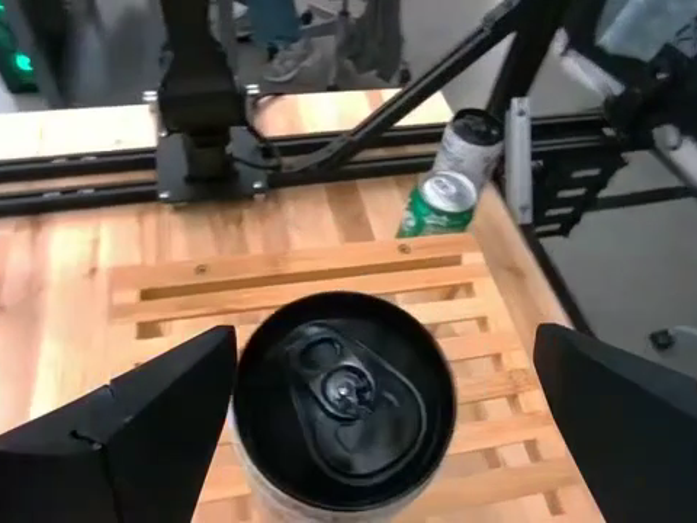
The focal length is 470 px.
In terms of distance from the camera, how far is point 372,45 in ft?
6.945

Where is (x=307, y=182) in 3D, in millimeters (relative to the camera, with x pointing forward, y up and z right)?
(592, 99, -52)

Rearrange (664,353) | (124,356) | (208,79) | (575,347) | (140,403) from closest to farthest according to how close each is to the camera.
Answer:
(140,403), (575,347), (124,356), (208,79), (664,353)

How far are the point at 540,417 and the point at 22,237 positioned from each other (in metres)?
0.539

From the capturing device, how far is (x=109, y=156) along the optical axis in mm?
570

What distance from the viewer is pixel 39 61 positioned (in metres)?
1.444

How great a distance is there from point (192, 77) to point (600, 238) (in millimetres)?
1710

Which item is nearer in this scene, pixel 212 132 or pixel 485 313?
pixel 485 313

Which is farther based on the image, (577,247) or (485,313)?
(577,247)

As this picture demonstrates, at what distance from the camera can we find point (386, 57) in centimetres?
213.1

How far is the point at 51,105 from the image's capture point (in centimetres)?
151.5

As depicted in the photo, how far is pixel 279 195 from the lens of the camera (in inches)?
22.92

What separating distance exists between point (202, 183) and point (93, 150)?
164mm

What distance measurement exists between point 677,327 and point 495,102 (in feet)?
4.435

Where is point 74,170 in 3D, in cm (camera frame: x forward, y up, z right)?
(55.5, 10.8, -32.5)

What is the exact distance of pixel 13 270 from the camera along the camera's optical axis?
19.12 inches

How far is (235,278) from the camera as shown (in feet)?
1.032
